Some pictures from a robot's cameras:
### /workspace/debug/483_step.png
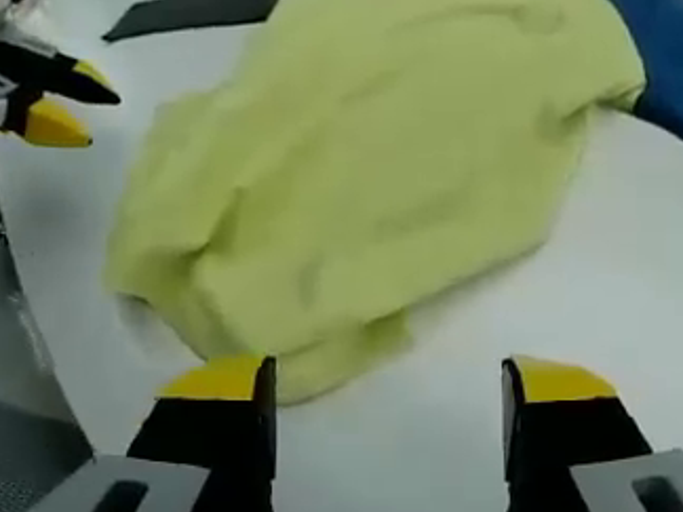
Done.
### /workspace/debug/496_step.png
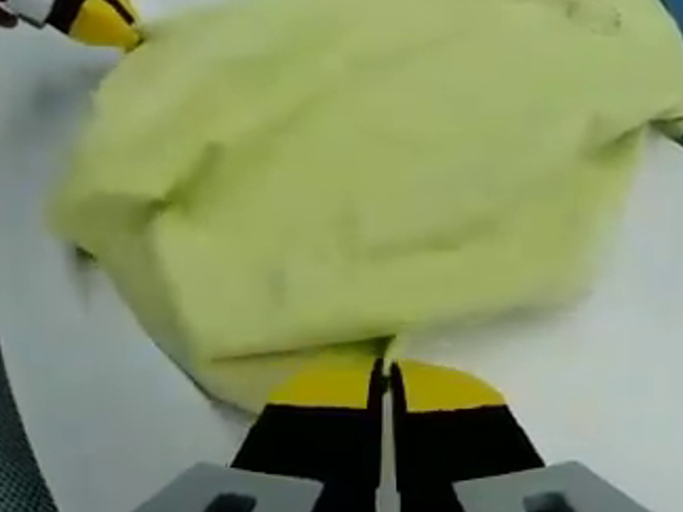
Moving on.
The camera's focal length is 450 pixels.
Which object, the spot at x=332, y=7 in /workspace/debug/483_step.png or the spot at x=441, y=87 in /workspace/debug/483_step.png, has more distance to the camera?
spot at x=332, y=7 in /workspace/debug/483_step.png
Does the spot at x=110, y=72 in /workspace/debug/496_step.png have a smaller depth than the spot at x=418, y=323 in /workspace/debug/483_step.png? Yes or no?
no
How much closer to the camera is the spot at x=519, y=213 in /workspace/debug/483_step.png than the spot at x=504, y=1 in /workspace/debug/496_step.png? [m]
0.040
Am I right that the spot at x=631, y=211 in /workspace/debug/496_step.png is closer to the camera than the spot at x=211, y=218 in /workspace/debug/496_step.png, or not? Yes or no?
yes
